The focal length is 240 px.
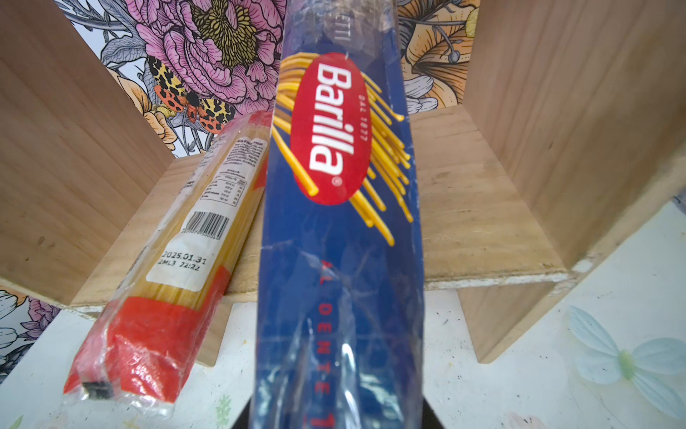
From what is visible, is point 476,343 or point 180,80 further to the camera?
point 180,80

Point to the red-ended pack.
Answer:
[167, 279]

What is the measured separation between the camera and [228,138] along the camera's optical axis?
0.860 feet

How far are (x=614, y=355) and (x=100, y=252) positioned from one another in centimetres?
56.7

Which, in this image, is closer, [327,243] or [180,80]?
[327,243]

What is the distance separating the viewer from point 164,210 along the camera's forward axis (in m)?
0.261

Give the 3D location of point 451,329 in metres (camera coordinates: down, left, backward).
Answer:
(0.131, -0.157, -0.328)

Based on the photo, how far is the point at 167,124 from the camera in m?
0.514

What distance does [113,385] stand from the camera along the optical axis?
0.430 feet

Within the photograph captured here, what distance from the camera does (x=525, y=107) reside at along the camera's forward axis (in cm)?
16.1

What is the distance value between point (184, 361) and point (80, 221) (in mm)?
185

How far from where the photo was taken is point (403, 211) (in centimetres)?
7.9

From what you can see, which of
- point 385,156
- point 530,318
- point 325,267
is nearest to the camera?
point 325,267

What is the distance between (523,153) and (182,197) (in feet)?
0.883

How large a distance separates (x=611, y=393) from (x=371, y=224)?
384 mm

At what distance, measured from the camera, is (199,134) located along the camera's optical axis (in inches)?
20.46

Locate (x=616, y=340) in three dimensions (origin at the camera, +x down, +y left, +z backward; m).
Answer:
(0.126, -0.336, -0.286)

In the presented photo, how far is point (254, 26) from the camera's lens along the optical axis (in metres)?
0.360
